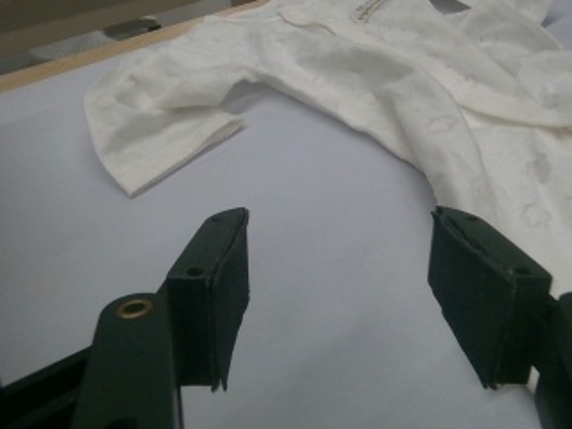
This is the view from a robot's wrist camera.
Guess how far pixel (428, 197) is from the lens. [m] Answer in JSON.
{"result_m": 0.196}
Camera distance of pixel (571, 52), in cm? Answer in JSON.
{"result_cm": 27.9}
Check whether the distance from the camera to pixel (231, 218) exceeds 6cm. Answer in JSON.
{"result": true}
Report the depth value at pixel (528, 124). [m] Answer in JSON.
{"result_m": 0.228}
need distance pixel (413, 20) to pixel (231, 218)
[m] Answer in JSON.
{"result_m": 0.336}
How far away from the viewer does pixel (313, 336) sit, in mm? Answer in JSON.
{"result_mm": 151}
